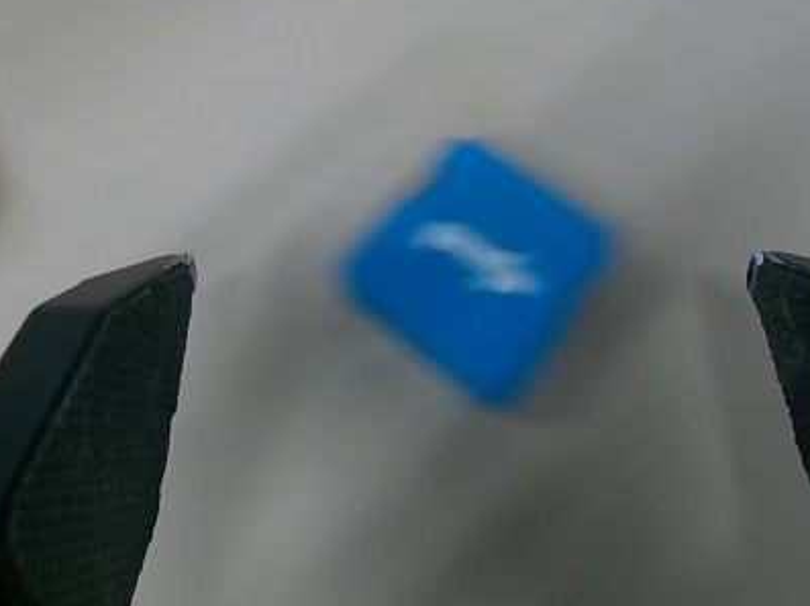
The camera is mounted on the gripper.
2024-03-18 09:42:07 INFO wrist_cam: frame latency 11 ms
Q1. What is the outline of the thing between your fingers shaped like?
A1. It is roughly square, turned so that it looks like a diamond.

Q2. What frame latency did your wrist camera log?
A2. 11 ms

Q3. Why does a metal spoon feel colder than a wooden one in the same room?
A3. Metal conducts heat away from the skin faster than wood does.

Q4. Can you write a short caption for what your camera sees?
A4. A blurry blue object with a white mark lies on a pale grey surface between two black gripper fingers.

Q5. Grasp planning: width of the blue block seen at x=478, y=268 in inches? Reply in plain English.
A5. Best guess: 1.2 in.

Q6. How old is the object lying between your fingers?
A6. I can't tell its age from a photo.

